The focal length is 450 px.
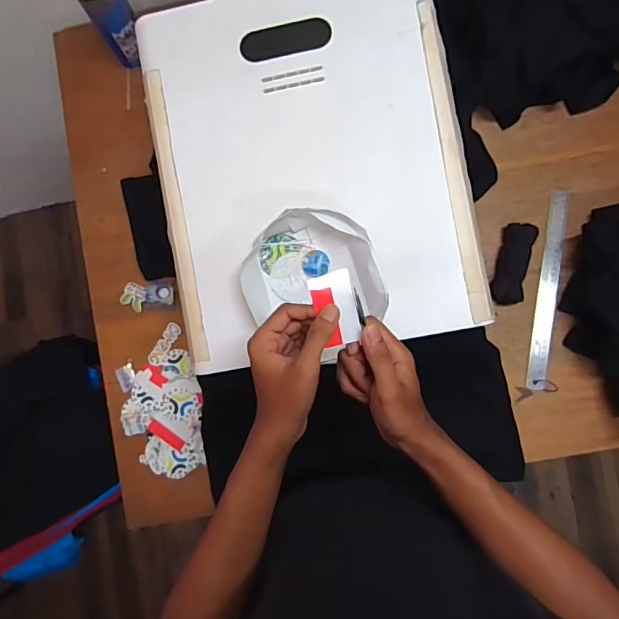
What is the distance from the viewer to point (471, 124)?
0.750 m

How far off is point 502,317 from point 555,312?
0.082 meters

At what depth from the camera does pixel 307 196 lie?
1.921 feet

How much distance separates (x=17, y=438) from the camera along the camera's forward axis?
2.819 feet

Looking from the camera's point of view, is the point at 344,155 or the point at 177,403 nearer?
the point at 344,155

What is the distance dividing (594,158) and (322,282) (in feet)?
2.034

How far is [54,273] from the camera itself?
1.601m

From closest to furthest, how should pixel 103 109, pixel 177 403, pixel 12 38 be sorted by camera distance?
pixel 177 403, pixel 103 109, pixel 12 38

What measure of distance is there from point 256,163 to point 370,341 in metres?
0.322

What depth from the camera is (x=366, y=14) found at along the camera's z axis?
60.9 cm

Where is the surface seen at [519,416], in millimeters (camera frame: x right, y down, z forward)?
(338, 175, 733)

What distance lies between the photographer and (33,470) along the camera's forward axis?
87.9 cm

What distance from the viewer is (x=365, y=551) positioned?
1.367 feet

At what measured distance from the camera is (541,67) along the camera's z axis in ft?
2.340

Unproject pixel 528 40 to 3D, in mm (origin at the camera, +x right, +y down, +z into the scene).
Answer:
(323, -399, 699)

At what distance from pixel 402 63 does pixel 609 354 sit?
1.723 ft

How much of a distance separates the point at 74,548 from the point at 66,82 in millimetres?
978

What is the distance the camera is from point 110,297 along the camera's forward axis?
0.744 meters

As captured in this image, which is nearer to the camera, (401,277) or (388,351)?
(388,351)

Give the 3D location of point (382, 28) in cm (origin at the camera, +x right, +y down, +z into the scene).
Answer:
(9.3, -36.7, 60.7)

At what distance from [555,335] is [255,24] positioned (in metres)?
0.651

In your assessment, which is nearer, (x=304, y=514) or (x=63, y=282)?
(x=304, y=514)

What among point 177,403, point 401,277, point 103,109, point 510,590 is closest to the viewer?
point 510,590
